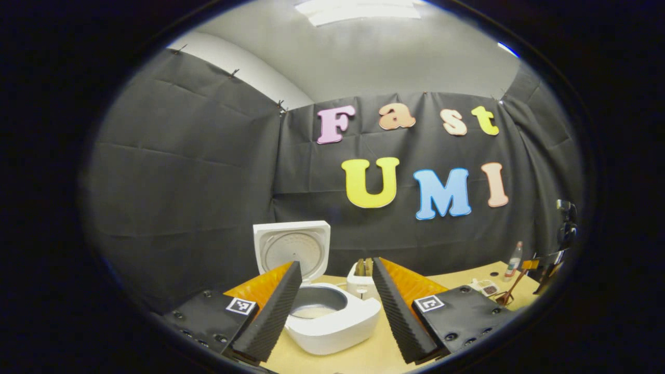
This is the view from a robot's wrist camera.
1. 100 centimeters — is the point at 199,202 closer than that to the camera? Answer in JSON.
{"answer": true}
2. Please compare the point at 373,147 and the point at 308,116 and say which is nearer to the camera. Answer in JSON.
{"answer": "point at 373,147"}
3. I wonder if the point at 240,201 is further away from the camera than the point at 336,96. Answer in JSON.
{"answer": false}
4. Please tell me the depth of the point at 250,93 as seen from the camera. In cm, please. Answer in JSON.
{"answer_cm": 100.9}
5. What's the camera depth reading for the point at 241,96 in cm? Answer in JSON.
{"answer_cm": 92.3}
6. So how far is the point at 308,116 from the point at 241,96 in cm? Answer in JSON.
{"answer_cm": 60.4}
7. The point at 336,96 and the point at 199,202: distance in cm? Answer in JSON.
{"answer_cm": 325.9}
